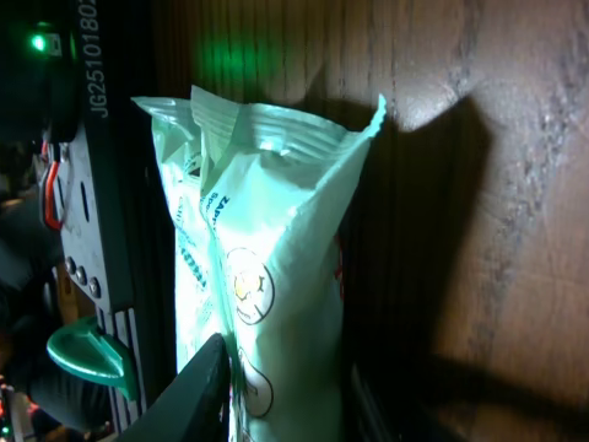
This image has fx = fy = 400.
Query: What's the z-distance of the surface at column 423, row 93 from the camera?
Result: 0.073 metres
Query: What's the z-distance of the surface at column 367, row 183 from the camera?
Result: 0.086 metres
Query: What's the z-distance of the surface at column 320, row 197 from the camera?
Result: 0.070 metres
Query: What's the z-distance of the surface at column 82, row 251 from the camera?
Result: 0.167 metres
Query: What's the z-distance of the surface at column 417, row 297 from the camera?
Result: 0.082 metres
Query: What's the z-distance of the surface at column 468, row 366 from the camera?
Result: 0.076 metres
